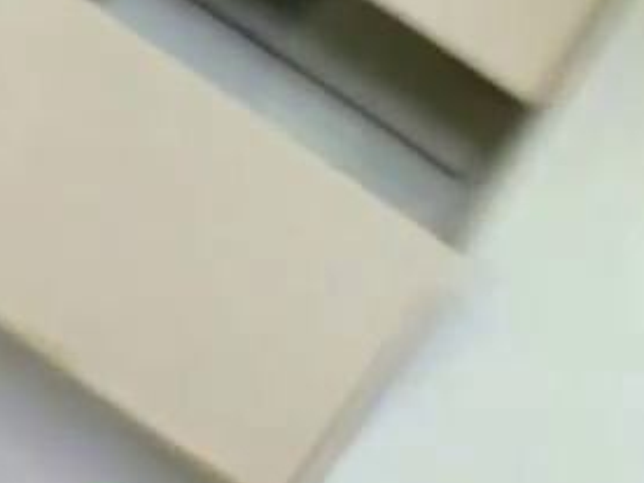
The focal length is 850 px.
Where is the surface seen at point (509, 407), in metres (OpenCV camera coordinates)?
(0.077, 0.067, 0.336)

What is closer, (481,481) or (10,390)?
(481,481)

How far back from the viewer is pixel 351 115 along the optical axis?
49.4 cm

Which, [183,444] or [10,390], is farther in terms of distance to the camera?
[10,390]

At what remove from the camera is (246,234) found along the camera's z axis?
343mm

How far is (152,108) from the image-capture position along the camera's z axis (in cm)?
35.2

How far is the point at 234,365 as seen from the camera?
0.327 m

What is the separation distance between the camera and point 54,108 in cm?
34.9

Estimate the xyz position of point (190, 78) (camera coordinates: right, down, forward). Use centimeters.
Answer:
(-5.5, -6.8, 34.6)

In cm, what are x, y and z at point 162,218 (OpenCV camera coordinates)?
(-6.5, -1.0, 34.1)

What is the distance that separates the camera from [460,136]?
0.499 m

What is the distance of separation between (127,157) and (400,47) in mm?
224

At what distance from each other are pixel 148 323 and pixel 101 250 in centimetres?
3.5

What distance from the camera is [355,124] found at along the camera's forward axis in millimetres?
492

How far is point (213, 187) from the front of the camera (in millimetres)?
348

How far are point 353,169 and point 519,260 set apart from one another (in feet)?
0.472

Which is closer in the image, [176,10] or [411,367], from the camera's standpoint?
[411,367]

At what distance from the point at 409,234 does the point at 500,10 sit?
14.9cm

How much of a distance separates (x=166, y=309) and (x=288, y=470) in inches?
3.12

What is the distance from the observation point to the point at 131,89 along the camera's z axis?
352 mm
